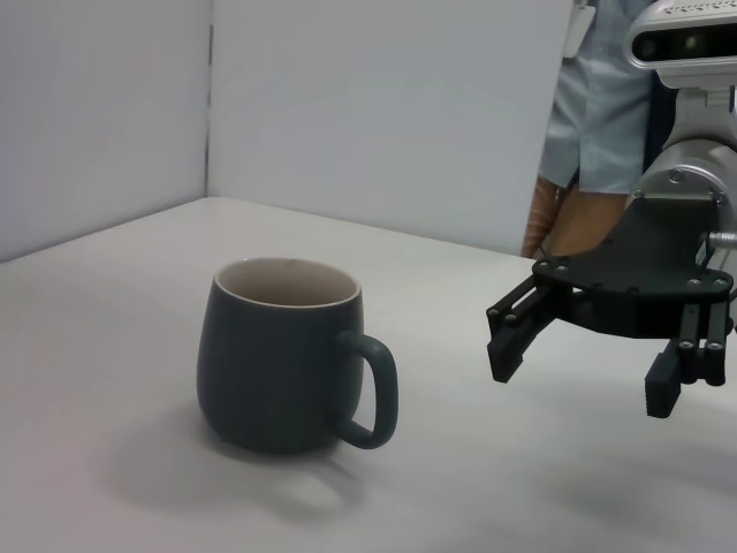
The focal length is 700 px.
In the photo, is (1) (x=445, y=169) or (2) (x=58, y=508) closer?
(2) (x=58, y=508)

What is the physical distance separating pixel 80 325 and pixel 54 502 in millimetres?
197

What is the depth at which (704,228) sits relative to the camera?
0.323m

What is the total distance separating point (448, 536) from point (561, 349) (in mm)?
257

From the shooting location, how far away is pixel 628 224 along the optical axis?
1.122 ft

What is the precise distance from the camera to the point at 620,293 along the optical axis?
0.984 ft

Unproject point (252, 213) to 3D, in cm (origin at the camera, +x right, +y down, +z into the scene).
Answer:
(-12.7, -7.8, 82.6)

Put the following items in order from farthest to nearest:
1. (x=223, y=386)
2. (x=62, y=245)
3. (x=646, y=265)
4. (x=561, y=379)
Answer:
1. (x=62, y=245)
2. (x=561, y=379)
3. (x=223, y=386)
4. (x=646, y=265)

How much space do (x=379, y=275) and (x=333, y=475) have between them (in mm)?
321

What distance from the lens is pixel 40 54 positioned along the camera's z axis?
0.585 metres

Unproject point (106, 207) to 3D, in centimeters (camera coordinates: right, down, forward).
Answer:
(-25.3, -7.1, 70.4)

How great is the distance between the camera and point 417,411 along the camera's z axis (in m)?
0.437

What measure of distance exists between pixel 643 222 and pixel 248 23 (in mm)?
579

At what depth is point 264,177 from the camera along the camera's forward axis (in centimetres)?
84.2

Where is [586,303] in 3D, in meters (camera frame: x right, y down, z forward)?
(0.100, 0.011, 0.313)

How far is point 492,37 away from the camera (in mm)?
707

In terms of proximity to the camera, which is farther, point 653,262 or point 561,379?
point 561,379

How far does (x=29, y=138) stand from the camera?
595 mm

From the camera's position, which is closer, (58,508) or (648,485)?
(58,508)

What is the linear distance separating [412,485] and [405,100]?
19.37 inches

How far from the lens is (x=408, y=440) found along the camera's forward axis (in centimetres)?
40.4

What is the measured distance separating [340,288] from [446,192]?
0.402 m

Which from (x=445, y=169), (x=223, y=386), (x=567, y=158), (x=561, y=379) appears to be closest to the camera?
(x=223, y=386)
